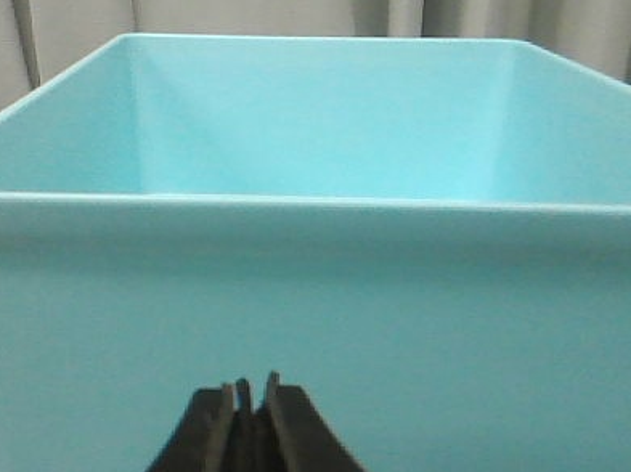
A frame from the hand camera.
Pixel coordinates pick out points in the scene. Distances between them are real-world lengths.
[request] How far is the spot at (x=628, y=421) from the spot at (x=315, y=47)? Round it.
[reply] 31 centimeters
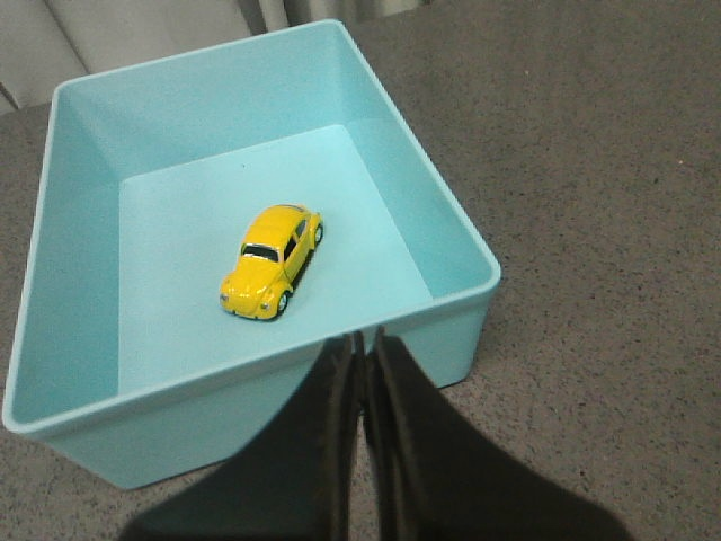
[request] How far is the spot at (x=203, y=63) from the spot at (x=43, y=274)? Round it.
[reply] 23 centimeters
